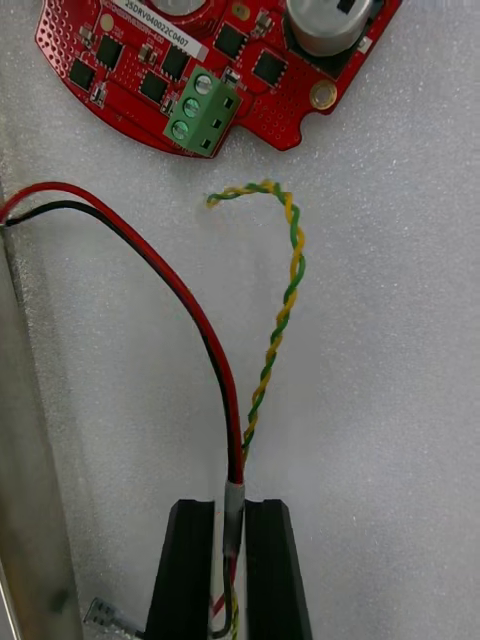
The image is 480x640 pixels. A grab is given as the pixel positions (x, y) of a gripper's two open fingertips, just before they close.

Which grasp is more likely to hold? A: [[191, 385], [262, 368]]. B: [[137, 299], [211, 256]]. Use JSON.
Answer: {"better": "A", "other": "misses"}

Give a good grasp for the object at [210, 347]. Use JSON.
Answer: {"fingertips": [[158, 388], [292, 340]]}

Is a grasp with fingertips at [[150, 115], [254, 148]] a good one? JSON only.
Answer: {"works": true}

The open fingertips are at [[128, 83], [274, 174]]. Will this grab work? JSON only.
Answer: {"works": true}

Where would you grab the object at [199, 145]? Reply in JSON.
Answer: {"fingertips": [[150, 75], [263, 158]]}

